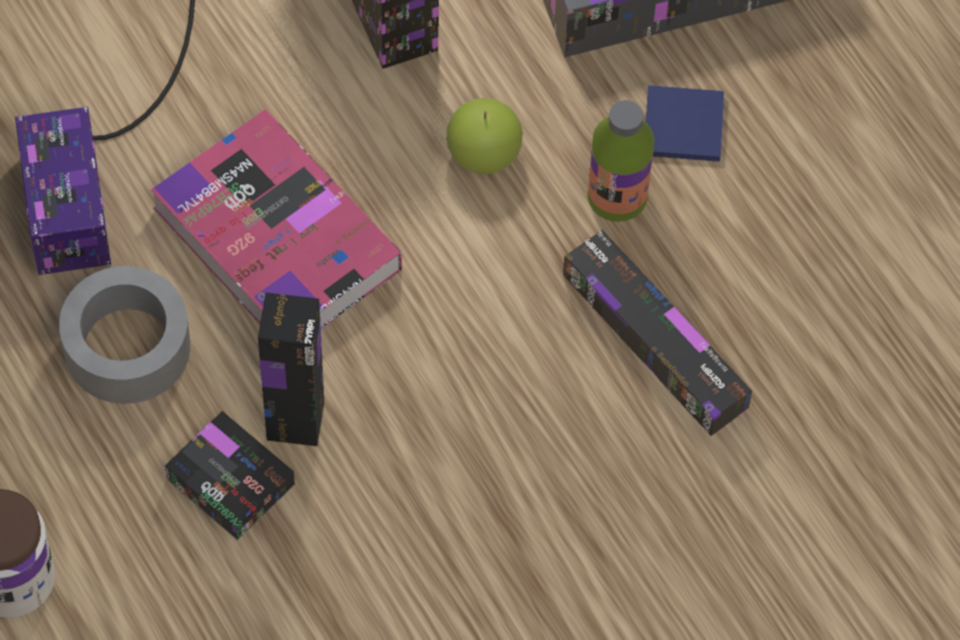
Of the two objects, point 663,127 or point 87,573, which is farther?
point 663,127

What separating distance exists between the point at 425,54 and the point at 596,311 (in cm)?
31.1

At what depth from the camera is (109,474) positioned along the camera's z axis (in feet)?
9.887

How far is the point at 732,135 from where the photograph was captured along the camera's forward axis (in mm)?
3184

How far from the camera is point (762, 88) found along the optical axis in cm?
320.8

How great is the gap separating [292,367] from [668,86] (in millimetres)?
523

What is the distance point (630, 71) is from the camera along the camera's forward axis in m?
3.214

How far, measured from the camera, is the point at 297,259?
10.096 ft

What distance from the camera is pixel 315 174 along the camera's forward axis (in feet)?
10.230

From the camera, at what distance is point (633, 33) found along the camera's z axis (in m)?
3.219

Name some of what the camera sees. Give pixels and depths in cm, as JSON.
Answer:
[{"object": "box", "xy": [62, 190], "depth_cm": 306.1}, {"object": "tile", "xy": [685, 122], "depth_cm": 317.8}]

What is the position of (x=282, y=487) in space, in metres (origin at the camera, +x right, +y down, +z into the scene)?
(-0.171, 0.145, 2.991)

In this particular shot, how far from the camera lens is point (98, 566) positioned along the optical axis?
9.754 feet

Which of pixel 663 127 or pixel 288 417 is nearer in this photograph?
pixel 288 417

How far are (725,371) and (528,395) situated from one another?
0.578 ft

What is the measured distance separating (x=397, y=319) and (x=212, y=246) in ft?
0.584

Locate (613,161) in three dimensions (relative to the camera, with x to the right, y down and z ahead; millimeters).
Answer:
(118, -140, 3050)
